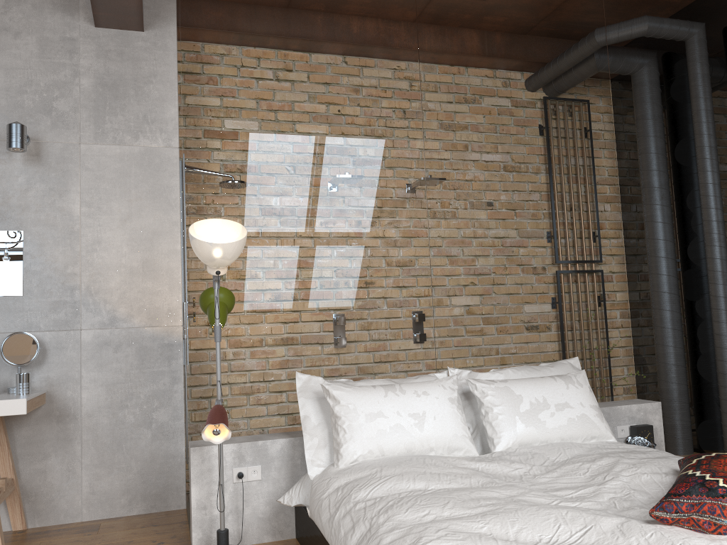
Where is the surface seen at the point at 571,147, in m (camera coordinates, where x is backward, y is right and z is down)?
(-4.14, 1.37, -0.82)

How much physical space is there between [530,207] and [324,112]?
1437 mm

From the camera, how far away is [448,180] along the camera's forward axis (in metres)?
3.85

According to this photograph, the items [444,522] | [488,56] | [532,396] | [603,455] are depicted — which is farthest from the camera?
[488,56]

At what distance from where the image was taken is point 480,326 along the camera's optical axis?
382 cm

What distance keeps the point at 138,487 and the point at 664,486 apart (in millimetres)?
2860

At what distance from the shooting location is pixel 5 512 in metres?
3.52

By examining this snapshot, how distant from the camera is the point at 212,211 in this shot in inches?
134

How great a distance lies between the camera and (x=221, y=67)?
350 cm

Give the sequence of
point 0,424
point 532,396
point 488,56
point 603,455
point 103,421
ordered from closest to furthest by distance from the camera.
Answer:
1. point 603,455
2. point 532,396
3. point 0,424
4. point 103,421
5. point 488,56

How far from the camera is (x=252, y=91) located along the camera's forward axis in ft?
11.6

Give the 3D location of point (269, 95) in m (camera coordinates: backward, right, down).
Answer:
(-3.56, -0.53, -1.00)

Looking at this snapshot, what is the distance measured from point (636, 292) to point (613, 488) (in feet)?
11.0

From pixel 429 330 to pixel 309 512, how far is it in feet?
4.40

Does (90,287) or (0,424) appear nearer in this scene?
(0,424)

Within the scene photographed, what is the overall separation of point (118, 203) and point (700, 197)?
3.89 meters

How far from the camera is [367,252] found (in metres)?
3.64

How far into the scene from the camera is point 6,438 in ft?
11.5

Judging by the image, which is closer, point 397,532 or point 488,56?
point 397,532

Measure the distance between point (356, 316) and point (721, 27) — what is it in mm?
3401

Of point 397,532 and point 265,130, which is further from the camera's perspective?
point 265,130

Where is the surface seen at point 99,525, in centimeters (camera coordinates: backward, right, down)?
(-354, -149, 142)

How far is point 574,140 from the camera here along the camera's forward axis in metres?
4.16
